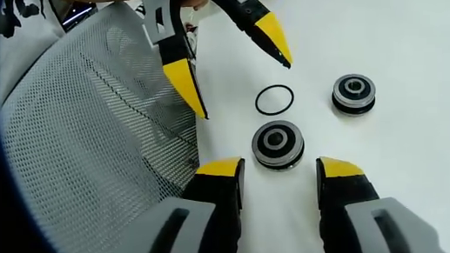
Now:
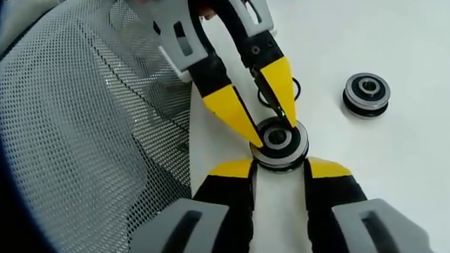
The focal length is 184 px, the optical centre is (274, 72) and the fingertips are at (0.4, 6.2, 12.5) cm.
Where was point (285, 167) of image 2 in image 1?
[283, 165]
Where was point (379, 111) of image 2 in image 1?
[367, 108]
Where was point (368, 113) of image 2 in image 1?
[357, 110]
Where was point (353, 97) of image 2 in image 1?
[341, 98]
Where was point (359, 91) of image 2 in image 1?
[346, 92]
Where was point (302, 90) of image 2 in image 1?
[295, 98]
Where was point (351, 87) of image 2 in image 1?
[338, 89]
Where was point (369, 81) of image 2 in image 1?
[354, 81]
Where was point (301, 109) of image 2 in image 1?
[295, 113]
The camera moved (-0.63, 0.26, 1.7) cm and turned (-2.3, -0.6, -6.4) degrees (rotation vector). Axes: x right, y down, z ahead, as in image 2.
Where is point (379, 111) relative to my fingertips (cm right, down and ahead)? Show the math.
In image 1: (367, 108)
Lens distortion: too large to triangulate
Depth by eye: about 13.4 cm
Right of the camera: about 8.8 cm
Down from the camera: about 3.3 cm
Offset = (right, down, depth) - fingertips = (8.8, 3.3, 13.4) - (0.4, 6.2, 12.5) = (8.4, -2.9, 0.9) cm
If I closed now, would that point be between the fingertips? no
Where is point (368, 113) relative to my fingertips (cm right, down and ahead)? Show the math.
In image 1: (357, 110)
Lens distortion: too large to triangulate
Depth by eye: about 13.5 cm
Right of the camera: about 7.7 cm
Down from the camera: about 3.3 cm
Offset = (right, down, depth) - fingertips = (7.7, 3.3, 13.5) - (0.4, 6.2, 12.5) = (7.3, -2.9, 1.0) cm
If I closed now, would that point be between the fingertips? no
